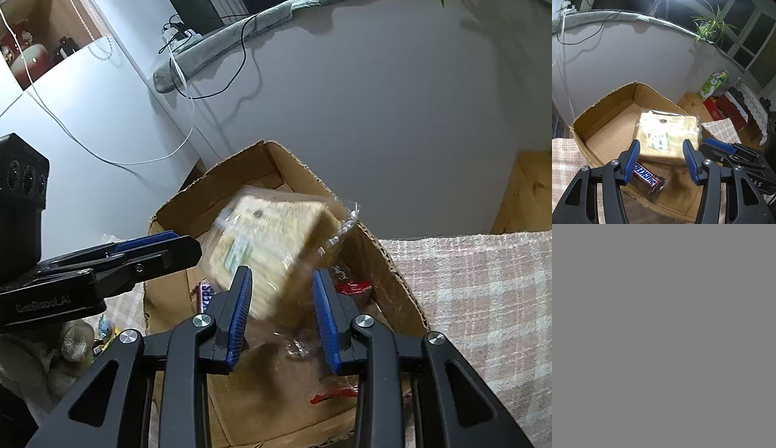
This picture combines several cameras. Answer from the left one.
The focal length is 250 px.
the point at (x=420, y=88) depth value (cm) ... 39.3
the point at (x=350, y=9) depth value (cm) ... 30.9
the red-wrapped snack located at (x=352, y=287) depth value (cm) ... 15.9
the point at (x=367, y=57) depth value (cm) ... 38.3
